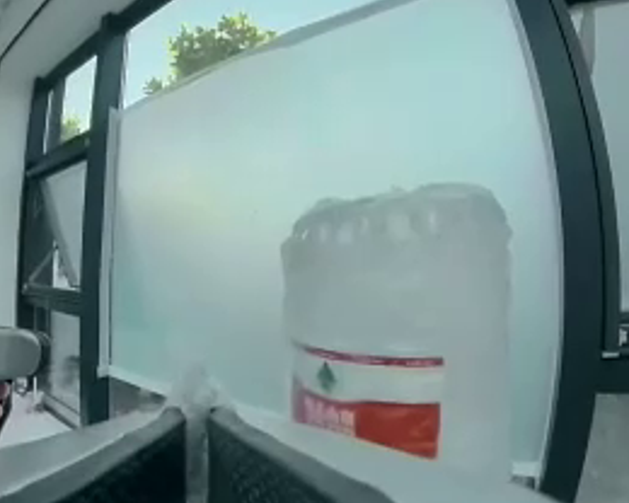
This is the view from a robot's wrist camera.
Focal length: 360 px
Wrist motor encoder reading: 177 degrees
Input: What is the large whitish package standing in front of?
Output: A frosted window pane
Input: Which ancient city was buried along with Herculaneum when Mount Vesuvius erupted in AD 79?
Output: Pompeii
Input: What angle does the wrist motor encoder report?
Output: 177 degrees
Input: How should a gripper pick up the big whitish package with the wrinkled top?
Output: Grip it gently around the sides and lift slowly, since its wrapping looks soft and could slip or tear.
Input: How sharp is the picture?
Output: It is rather soft and blurry, with little fine detail.
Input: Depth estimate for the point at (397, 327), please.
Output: 13.8 in
